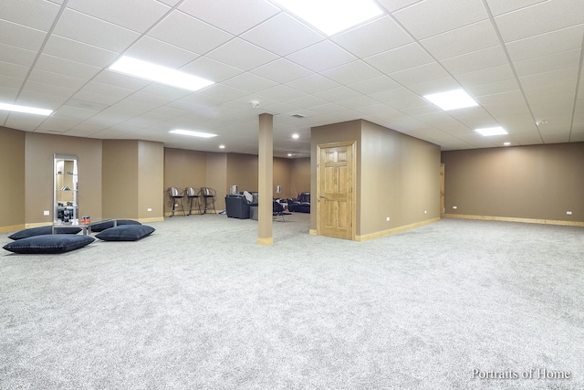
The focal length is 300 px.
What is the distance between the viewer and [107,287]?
3.42 metres

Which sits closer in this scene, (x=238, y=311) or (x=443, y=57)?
(x=238, y=311)

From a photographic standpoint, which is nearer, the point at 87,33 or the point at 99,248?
the point at 87,33

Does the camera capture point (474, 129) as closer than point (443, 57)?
No

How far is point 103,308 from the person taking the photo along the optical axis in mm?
2844

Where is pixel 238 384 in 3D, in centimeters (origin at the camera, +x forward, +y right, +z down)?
(177, -31, 111)

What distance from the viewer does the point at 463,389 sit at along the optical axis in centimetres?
175

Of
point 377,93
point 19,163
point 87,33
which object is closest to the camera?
point 87,33

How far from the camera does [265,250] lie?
17.6 feet

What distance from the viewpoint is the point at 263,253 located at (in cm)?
516

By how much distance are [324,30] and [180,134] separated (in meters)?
6.88

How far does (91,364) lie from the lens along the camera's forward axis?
1.95m

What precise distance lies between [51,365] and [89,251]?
3694mm

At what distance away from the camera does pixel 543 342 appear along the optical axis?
2297 mm

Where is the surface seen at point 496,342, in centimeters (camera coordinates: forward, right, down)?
(227, 155, 112)

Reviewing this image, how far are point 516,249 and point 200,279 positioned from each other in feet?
18.6

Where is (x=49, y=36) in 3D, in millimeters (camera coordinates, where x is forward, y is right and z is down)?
(2992, -2407, -1577)

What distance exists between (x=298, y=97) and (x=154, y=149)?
6797 mm

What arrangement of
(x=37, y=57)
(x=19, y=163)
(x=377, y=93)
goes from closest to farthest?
(x=37, y=57)
(x=377, y=93)
(x=19, y=163)

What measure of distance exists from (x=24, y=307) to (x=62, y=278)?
906 millimetres

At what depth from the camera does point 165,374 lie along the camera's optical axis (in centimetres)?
185

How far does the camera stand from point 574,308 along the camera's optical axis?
2.94 meters

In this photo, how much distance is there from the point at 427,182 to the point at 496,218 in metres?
3.29
